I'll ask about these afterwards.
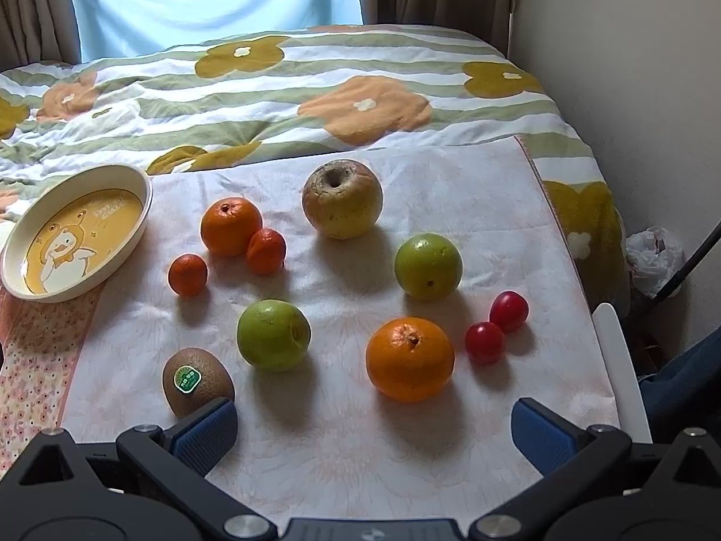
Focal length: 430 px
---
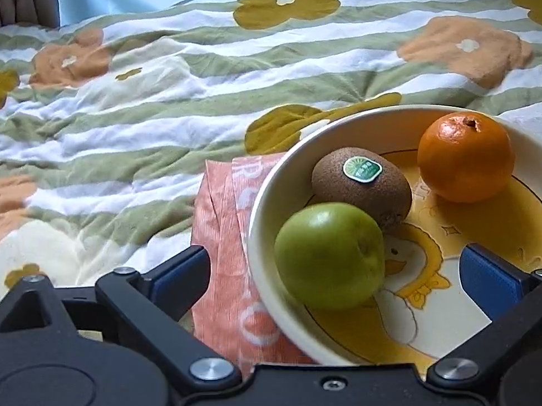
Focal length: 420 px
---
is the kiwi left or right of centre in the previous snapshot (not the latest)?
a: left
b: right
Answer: a
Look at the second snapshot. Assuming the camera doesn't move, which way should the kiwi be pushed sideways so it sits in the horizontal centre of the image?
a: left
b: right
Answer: a
